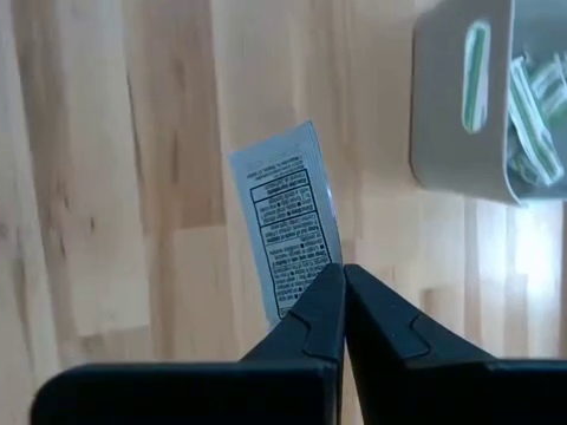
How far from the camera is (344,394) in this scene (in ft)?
0.846

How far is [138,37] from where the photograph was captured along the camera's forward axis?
0.196 m

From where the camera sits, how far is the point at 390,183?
25.5 cm

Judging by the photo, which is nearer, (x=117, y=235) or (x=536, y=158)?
(x=117, y=235)

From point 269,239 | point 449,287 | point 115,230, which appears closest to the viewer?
point 269,239

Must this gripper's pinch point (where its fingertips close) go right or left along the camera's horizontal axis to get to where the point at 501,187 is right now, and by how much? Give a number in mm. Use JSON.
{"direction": "right", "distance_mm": 92}

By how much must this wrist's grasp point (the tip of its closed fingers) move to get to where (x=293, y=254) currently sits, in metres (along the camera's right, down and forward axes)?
(-0.015, -0.006, 0.007)

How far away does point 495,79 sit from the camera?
182 millimetres

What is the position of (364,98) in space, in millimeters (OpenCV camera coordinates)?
(53, -73, 243)

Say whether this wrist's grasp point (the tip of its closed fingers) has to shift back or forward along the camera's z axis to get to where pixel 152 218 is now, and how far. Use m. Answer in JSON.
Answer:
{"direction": "forward", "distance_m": 0.098}

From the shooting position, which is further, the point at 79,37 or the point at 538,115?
the point at 538,115

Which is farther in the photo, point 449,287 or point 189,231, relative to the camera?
point 449,287

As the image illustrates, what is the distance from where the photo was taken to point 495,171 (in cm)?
18.6

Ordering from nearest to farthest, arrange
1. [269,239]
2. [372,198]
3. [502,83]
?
[269,239] → [502,83] → [372,198]

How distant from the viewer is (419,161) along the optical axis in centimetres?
24.7

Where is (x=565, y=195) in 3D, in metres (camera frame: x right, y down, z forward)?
(0.202, -0.012, 0.258)

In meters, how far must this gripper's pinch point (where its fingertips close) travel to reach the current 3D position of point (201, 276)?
0.128

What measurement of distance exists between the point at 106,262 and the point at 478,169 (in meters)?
0.200

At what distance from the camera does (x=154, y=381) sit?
3.6cm

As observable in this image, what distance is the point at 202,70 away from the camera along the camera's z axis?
0.682ft

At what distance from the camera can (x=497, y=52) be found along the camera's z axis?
0.592ft

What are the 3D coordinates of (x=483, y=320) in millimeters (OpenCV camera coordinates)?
(163, 88, 298)

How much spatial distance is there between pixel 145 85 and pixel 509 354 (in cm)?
34.3

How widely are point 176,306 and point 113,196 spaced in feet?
0.220

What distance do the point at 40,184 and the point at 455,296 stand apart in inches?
10.90

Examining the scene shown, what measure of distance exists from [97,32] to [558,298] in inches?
15.88

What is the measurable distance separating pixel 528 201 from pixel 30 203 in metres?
0.271
